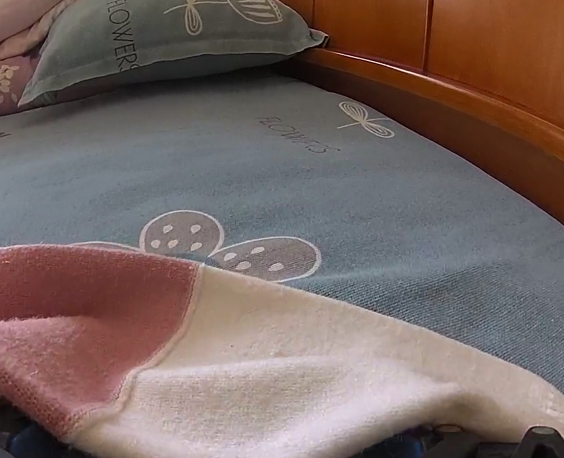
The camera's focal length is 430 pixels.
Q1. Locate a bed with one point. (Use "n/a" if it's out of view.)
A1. column 408, row 205

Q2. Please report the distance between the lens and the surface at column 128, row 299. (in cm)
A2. 13.4 cm

